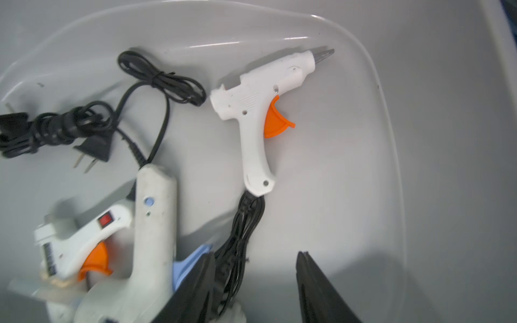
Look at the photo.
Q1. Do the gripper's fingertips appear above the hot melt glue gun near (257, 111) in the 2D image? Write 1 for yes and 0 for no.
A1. 0.

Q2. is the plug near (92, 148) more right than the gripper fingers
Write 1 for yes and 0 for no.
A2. 0

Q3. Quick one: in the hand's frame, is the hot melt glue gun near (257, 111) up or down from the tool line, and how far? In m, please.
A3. It's 0.049 m up.

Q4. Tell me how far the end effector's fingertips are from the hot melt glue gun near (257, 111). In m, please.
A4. About 0.117 m straight-line.

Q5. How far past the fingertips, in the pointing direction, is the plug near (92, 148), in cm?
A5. 10.8 cm ahead.

